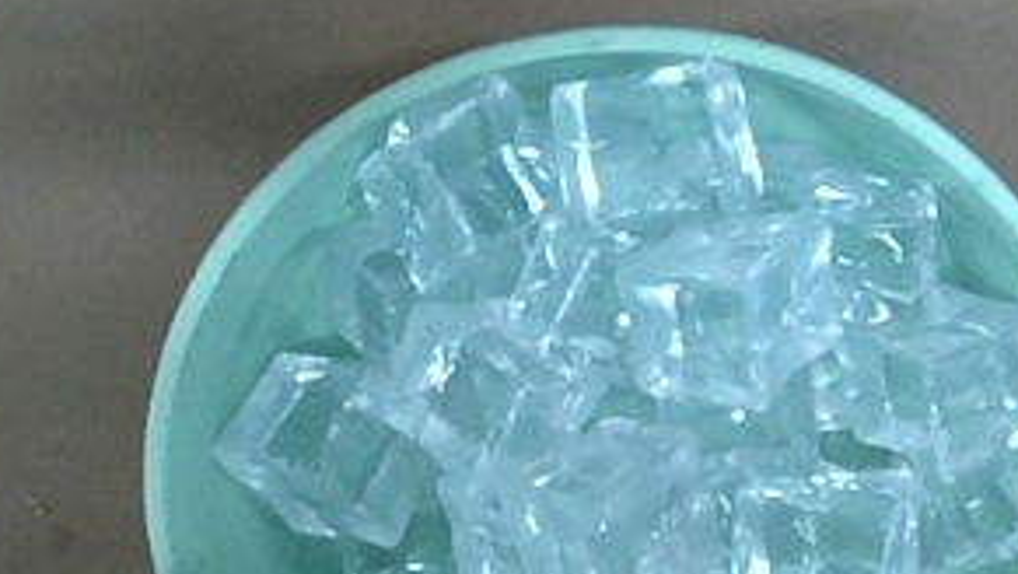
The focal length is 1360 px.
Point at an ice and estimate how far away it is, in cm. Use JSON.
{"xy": [655, 148], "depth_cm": 18.2}
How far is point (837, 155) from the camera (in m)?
0.185
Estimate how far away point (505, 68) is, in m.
0.171
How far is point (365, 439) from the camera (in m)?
0.194
